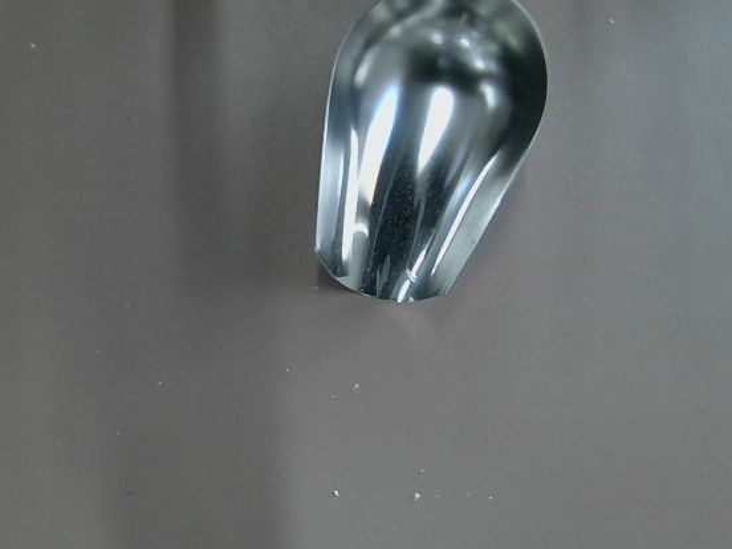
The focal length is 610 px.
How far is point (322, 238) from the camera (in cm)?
29.0
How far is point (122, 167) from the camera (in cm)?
31.9
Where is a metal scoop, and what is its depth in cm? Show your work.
Position in the image: (434, 151)
Edges: (325, 119), (523, 158)
Span in pixels = √((523 - 325)² + (158 - 119)²) = 202 px
True span ≈ 9.3 cm
Distance from the camera = focal length × true span / span in pixels = 610 × 9.3 / 202 = 28.1 cm
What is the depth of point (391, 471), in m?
0.310
